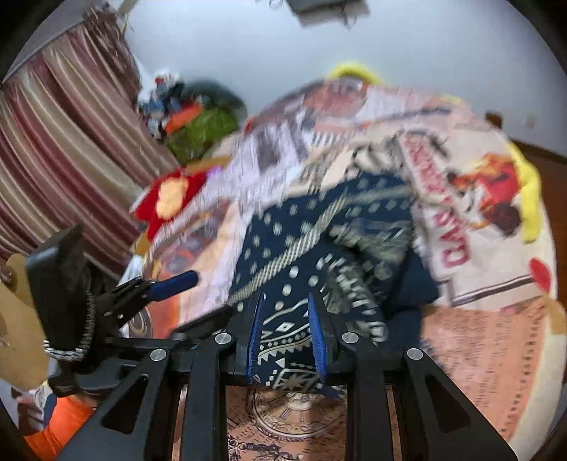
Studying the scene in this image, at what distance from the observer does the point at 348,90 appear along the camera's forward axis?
0.517 meters

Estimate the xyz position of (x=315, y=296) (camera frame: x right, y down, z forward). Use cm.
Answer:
(1.5, 2.9, 10.9)

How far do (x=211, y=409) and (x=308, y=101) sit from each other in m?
0.708

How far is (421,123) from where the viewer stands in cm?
34.9

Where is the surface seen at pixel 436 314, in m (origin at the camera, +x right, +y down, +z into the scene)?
(0.161, 0.080, 0.181)

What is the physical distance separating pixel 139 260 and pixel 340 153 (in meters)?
0.921

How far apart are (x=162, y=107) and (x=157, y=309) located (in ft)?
5.511

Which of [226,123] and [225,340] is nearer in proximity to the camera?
[225,340]

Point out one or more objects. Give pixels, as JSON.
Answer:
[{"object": "striped curtain", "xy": [60, 142]}]

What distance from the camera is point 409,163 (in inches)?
11.50

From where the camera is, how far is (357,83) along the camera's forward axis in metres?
0.528

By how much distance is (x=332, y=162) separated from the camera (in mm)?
358

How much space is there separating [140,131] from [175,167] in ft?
1.580

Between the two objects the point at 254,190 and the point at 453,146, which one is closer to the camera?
the point at 453,146

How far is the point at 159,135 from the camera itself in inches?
54.24

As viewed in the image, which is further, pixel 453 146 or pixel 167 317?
pixel 167 317

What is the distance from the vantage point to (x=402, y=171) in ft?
0.934

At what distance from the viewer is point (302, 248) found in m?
0.199
